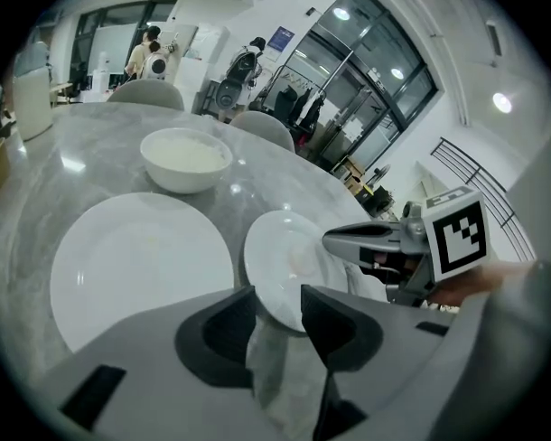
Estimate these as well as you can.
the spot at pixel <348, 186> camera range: 311.0 cm
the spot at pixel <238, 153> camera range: 26.3 cm
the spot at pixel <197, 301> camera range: 7.4 cm
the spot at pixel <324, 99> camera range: 226.0 cm
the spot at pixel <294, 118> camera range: 217.9 cm
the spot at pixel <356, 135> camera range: 282.6 cm
